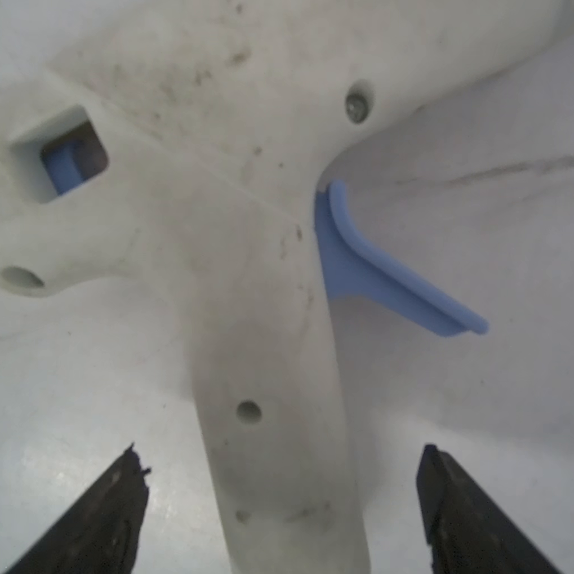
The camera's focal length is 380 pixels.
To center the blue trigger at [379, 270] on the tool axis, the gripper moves 0.02 m right and 0.05 m up.
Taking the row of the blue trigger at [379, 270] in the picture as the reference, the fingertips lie below it.
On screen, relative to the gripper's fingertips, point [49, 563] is lower.
